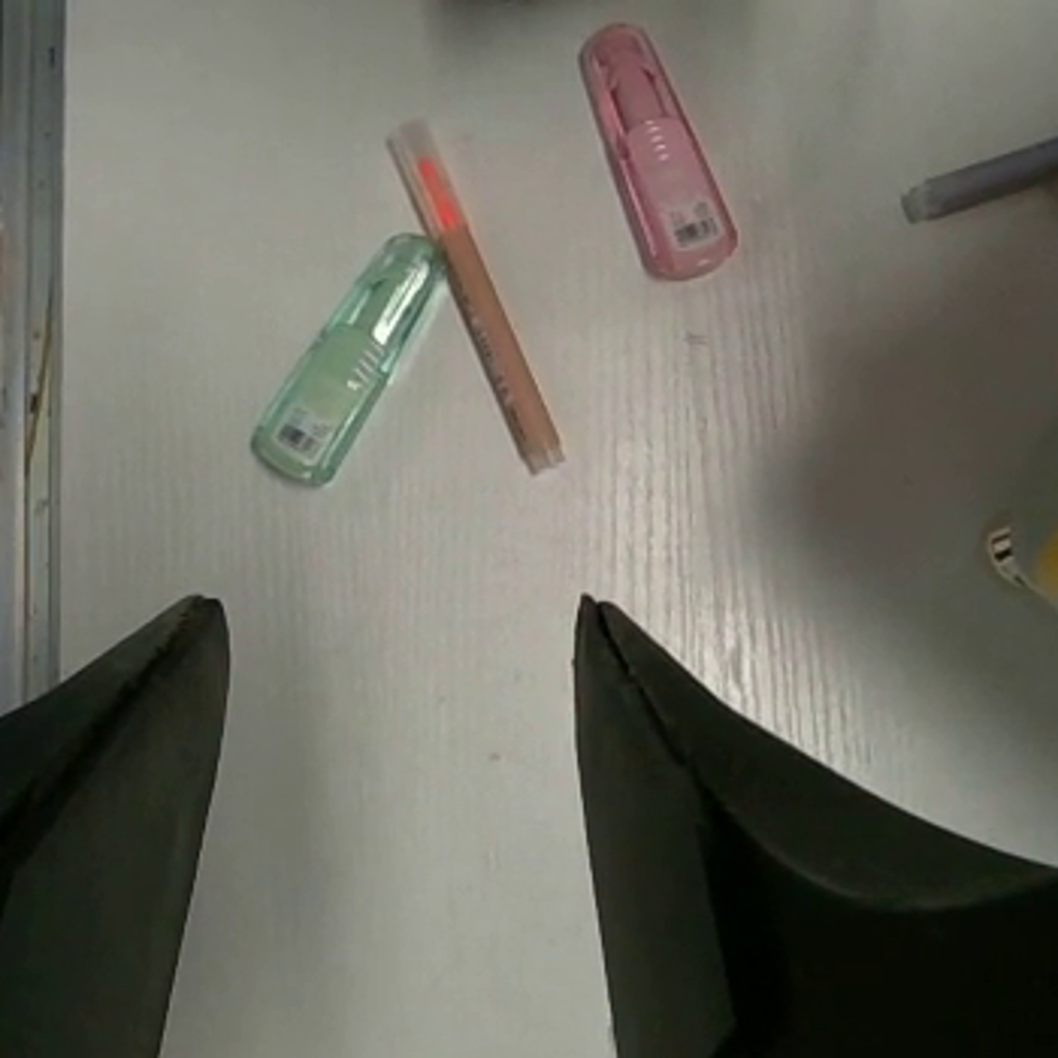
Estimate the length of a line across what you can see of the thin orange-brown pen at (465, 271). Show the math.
Real size ~ 12.0 cm
Edge pixels: (403, 125), (549, 467)
Apparent size = sqrt((549 - 403)**2 + (467 - 125)**2) = 372 px
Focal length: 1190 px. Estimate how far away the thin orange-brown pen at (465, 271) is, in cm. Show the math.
Distance = focal length * real size / apparent size = 1190 * 12.0 / 372 = 38.4 cm
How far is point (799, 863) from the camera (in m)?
0.07
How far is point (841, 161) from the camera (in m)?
0.38
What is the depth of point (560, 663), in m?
0.36
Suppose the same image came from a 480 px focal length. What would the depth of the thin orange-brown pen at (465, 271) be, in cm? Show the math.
Distance = focal length * real size / apparent size = 480 * 12.0 / 372 = 15.5 cm
